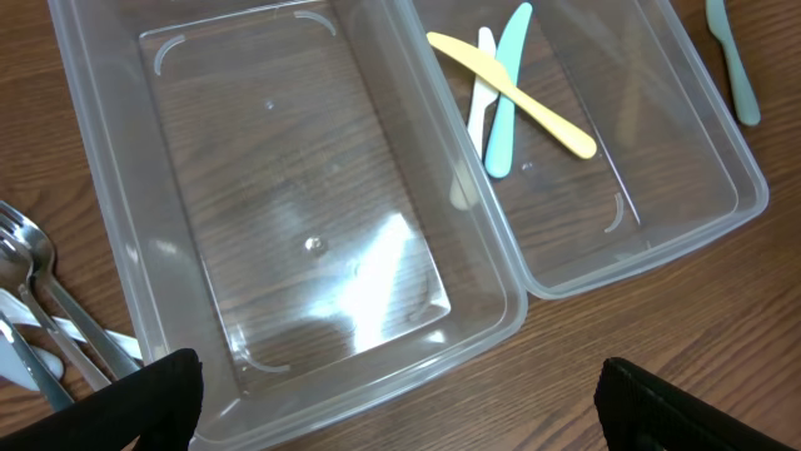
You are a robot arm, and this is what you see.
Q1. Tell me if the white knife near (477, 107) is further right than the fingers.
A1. yes

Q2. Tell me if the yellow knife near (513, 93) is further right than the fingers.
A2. yes

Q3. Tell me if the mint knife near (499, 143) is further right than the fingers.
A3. yes

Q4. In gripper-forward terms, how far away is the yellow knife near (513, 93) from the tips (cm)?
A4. 29 centimetres

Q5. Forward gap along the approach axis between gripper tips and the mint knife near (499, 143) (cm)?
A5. 26 centimetres

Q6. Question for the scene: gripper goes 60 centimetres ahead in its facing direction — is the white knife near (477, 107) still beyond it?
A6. no

